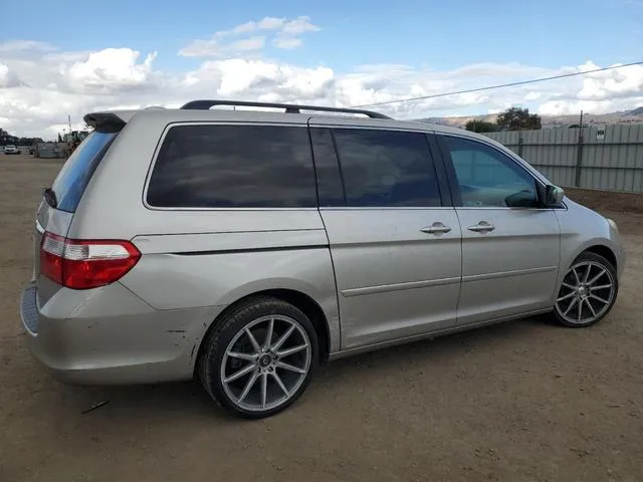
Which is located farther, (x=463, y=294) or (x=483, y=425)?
(x=463, y=294)

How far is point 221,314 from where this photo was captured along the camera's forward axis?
3.03 m

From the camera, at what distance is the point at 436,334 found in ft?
13.0

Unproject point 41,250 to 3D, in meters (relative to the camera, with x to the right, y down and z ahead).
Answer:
(-1.54, 0.05, 3.04)

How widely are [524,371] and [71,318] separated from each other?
2.99m

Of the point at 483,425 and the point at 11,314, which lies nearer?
the point at 483,425

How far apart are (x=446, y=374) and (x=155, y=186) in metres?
2.34

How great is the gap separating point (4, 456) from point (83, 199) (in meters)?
1.41

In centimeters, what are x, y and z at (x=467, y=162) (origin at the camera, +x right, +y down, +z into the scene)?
(113, -61, 429)

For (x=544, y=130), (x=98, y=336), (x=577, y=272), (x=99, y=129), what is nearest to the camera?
(x=98, y=336)

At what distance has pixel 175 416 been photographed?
3.31 m

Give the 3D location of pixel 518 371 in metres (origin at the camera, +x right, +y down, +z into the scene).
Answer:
(1.40, 0.92, 3.94)

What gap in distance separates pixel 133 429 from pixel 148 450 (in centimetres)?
28

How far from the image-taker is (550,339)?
4566 mm

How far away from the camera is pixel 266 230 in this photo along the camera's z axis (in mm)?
3121

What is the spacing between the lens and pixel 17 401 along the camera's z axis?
3.50 metres

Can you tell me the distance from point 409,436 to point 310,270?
1.07 m

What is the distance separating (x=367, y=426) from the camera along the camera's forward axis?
3170 mm

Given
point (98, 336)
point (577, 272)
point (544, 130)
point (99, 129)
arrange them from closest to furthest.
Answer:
point (98, 336), point (99, 129), point (577, 272), point (544, 130)

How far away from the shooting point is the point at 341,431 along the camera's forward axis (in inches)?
123

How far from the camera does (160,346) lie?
290 cm

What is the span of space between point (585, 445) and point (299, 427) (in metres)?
1.55

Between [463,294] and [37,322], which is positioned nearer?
[37,322]
